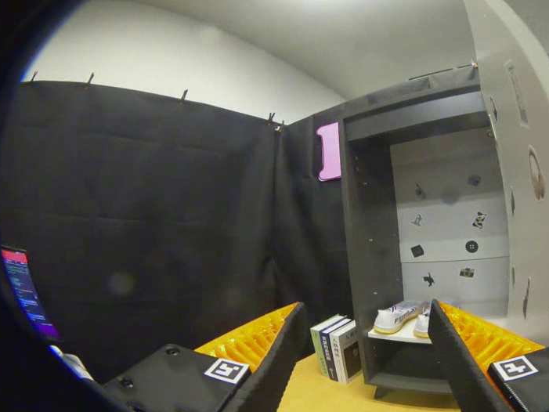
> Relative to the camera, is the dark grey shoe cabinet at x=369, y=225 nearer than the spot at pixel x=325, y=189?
Yes
